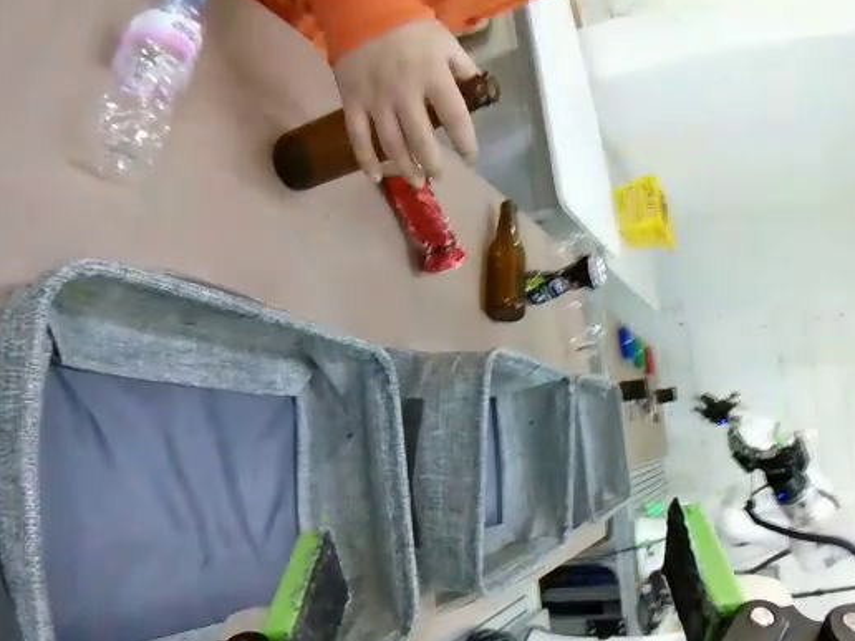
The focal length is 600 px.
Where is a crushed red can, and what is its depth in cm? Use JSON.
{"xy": [426, 222], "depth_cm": 62.1}
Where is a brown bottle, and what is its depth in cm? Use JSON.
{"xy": [506, 262], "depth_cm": 80.5}
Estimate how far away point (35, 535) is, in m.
0.181
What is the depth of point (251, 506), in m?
0.387
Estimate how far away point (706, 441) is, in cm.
336.0
